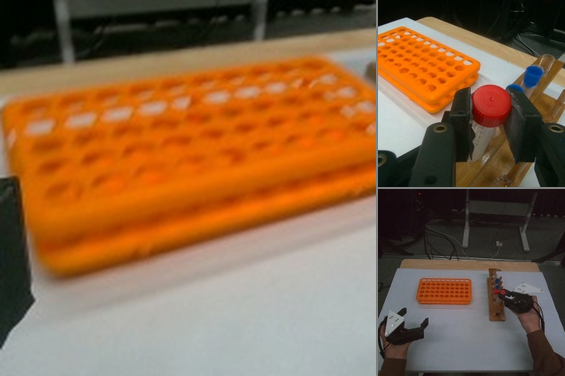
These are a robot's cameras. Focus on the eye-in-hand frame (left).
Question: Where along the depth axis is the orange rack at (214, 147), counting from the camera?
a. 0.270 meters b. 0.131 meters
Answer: a.

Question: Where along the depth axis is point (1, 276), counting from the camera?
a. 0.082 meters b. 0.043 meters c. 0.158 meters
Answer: a.

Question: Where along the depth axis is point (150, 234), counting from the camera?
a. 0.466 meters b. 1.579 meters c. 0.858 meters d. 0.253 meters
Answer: d.

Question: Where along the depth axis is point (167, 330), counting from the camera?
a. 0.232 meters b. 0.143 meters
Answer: a.

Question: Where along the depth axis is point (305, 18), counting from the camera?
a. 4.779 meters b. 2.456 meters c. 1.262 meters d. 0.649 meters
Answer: b.

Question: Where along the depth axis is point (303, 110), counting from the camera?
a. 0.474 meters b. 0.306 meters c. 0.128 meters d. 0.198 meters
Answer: b.

